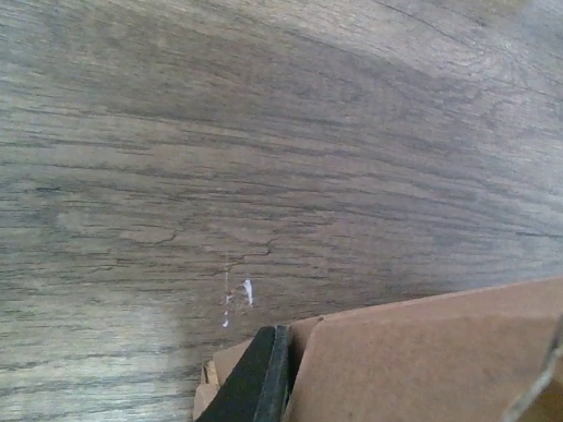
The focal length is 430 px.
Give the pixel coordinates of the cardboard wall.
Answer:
(434, 366)

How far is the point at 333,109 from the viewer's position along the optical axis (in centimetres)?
23.7

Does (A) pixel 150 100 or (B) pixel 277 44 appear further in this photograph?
(B) pixel 277 44

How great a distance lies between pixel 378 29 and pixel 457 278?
0.526 ft

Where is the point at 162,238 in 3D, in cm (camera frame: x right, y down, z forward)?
(-5.2, 1.2, 18.8)

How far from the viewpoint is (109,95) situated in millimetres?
190

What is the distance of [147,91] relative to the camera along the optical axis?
0.20m

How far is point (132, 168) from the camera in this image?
0.617 ft

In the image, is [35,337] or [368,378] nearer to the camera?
[368,378]

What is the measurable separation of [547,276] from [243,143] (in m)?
0.22

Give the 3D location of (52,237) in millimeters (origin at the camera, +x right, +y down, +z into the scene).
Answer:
(-90, 10, 171)

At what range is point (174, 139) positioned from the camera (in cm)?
19.8

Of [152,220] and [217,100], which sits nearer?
[152,220]

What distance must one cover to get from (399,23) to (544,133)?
0.468 feet

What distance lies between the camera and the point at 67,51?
18.6cm

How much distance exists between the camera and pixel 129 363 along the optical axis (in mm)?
174

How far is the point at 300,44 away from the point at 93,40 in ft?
0.35

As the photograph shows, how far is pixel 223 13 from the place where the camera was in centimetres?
22.0
